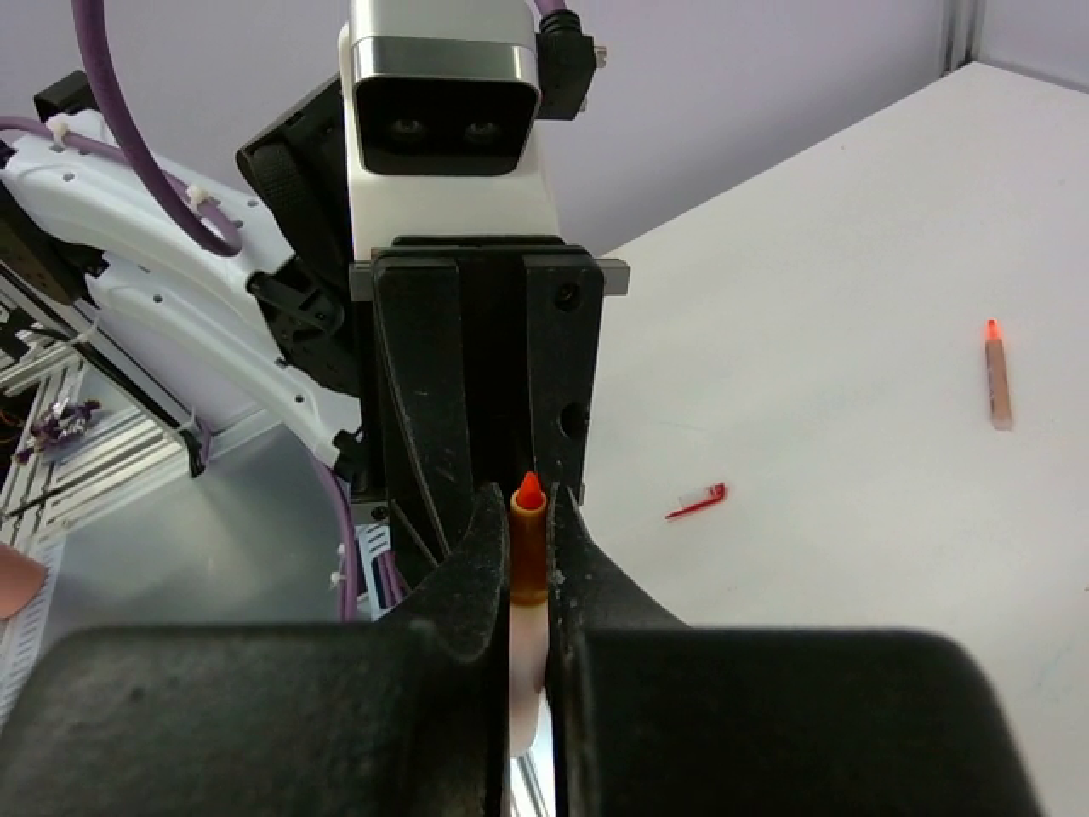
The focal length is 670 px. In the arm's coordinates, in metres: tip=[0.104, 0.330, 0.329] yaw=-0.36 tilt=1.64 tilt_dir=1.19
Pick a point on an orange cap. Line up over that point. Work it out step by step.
Orange cap: pixel (531, 497)
Where the gripper would land: below the image
Gap right in the image ≈ 0.005 m
Gap up in the image ≈ -0.011 m, ignoring height (the point only appears above the landing spot because of the viewpoint)
Image right, in the arm's axes = (cos(yaw), sin(yaw)) = (cos(-0.36), sin(-0.36)) = (0.936, -0.352)
Image up, in the arm's axes = (-sin(yaw), cos(yaw)) = (0.352, 0.936)
Move = gap right × image right + gap up × image up = 0.005 × (0.936, -0.352) + (-0.011) × (0.352, 0.936) = (0.001, -0.012) m
New position = tip + move = (0.104, 0.330) + (0.001, -0.012) = (0.105, 0.318) m
Length of the move = √(0.001² + (-0.012)²) = 0.012 m
Lined up before the move (within 0.02 m)? 0.012 < 0.02, so yes
